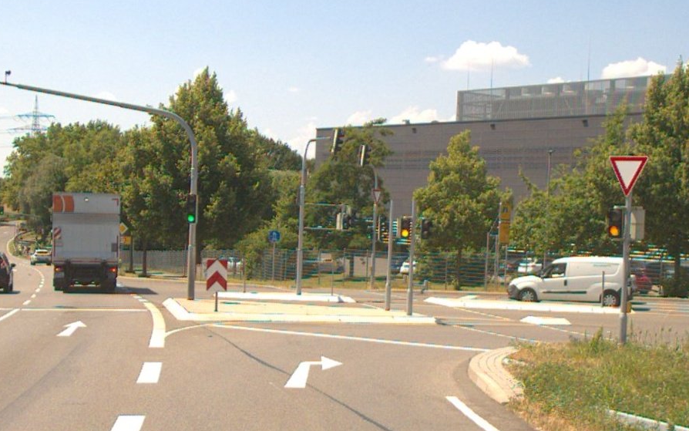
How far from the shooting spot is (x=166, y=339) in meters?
22.2

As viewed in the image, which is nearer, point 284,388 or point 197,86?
point 284,388

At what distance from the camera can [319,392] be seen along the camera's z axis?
14.0 metres

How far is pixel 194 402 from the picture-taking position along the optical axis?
1287cm

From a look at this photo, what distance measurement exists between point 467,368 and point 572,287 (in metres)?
30.9

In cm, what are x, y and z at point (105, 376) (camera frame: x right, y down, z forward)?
(-299, 191, 1535)

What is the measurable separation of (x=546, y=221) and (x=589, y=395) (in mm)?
56106

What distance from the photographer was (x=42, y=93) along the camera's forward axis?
3646cm

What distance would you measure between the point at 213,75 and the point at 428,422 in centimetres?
6146

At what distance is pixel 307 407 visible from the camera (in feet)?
41.1

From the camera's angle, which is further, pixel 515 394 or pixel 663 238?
pixel 663 238

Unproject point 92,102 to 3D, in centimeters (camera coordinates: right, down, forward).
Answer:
(-741, -317, 3653)

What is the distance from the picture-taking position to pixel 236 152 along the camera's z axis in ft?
232

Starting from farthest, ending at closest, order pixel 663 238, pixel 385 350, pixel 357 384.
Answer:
pixel 663 238, pixel 385 350, pixel 357 384

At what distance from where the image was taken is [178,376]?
15.5 m

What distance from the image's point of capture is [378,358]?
19.0m

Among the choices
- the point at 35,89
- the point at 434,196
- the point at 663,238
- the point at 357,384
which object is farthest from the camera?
the point at 434,196

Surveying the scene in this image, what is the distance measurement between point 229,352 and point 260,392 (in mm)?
5726

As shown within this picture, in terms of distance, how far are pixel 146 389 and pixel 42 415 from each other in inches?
95.2

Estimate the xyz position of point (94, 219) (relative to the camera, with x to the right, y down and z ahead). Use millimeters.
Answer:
(-9387, 128, 46377)

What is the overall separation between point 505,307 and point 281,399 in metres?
31.9

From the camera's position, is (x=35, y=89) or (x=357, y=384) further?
(x=35, y=89)

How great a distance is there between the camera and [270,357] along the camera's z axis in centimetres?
1924
